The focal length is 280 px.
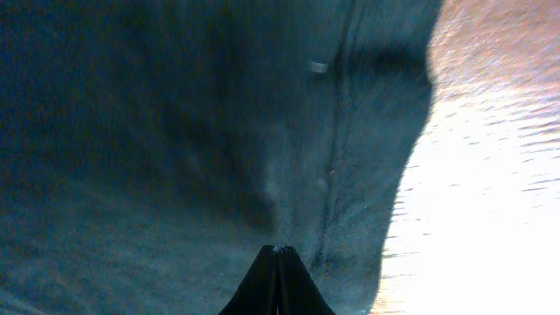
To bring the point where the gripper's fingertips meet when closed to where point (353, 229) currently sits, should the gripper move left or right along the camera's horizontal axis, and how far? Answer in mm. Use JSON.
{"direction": "right", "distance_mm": 28}

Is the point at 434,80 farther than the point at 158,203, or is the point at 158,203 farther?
the point at 158,203

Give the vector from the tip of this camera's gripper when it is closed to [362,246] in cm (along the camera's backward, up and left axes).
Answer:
(-1.2, 0.1, -3.2)

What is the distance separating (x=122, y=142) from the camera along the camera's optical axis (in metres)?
0.100

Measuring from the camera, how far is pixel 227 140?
0.096 meters

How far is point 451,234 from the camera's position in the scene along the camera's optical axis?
0.332 feet

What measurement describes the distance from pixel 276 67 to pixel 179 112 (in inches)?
1.39

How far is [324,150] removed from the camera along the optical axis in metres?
0.093

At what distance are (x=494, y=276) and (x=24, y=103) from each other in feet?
0.599

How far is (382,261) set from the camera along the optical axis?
109mm

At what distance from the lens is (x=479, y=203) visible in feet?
0.313

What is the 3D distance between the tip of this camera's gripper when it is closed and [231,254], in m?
0.027

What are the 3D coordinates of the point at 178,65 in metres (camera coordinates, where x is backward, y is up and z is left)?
(-0.088, 0.028, 0.031)

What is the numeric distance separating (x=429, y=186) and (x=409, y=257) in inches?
1.22

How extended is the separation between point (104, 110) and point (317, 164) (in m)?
0.075

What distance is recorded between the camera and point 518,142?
0.086 metres

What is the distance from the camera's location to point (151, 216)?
0.365 feet

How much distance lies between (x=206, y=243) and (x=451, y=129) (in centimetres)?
9.6

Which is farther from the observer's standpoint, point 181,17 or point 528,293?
point 528,293

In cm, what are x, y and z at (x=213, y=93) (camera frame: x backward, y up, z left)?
(-9.0, 2.0, 2.0)

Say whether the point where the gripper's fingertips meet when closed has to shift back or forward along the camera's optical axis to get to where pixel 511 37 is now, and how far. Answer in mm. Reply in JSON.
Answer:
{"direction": "back", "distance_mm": 20}

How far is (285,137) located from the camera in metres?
0.093

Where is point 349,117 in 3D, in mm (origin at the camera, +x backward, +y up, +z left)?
(-88, 12, -22)

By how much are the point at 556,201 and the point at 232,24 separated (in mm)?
117
